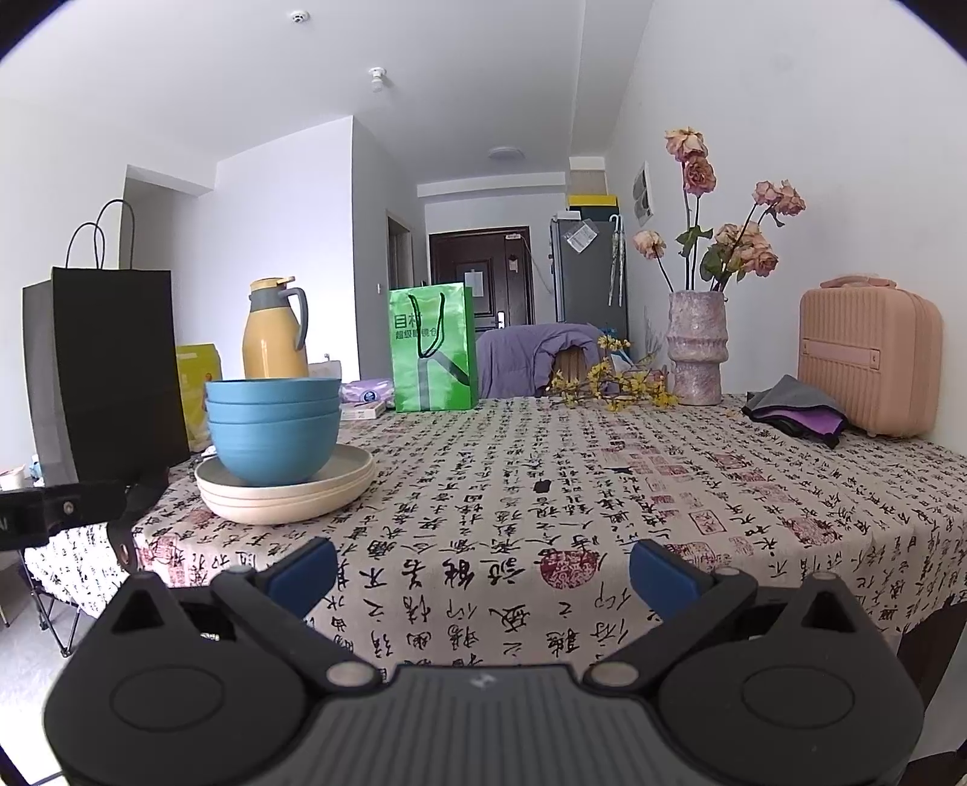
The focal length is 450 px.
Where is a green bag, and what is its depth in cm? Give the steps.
Location: (431, 320)
Opposite edges: (390, 350), (475, 345)
Size in pixels = √((475 − 390)² + (350 − 345)²) = 85 px
Physical size ≈ 19.2 cm
Depth = focal length × physical size / size in pixels = 450 × 19.2 / 85 = 101.6 cm
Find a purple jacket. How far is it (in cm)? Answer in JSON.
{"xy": [515, 358], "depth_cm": 163.8}
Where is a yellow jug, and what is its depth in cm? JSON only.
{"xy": [273, 342], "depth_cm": 83.2}
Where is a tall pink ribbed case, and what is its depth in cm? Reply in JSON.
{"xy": [854, 345], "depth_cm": 55.4}
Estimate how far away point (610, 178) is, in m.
3.399
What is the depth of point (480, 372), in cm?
164.7
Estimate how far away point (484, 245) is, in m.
5.151
